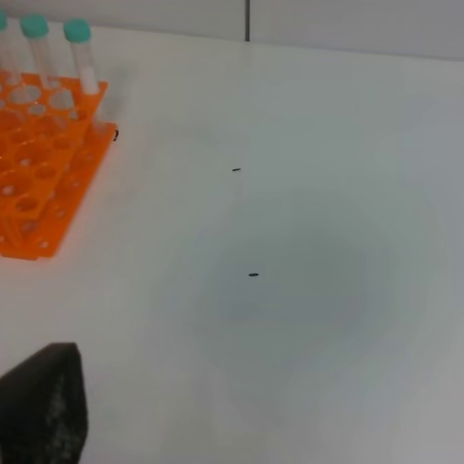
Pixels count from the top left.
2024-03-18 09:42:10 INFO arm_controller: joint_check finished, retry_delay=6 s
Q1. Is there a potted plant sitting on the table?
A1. No, there is no potted plant on the table.

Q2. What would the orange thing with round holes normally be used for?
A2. It is normally used to hold test tubes or similar vials upright.

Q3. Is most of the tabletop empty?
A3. Yes, most of the tabletop is clear.

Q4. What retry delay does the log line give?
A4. The log line gives a retry delay of 6 s.

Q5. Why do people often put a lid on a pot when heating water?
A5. A lid keeps heat in, so the water boils faster.

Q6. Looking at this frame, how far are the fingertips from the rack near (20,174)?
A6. Distance from the claw tips to the rack near (20,174) is estimated at 14.9 in.

